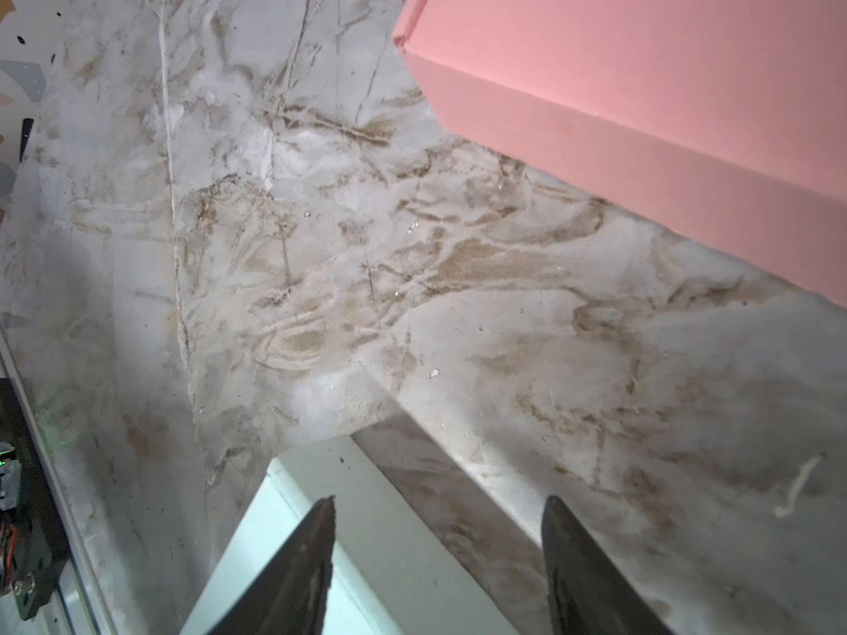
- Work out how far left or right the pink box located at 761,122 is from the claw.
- Right: 66 mm
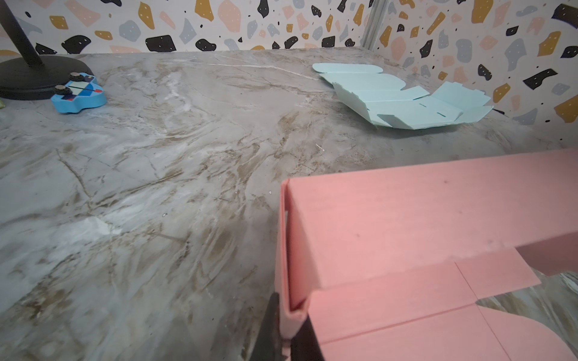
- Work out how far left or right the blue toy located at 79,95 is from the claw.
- Left: 264 mm
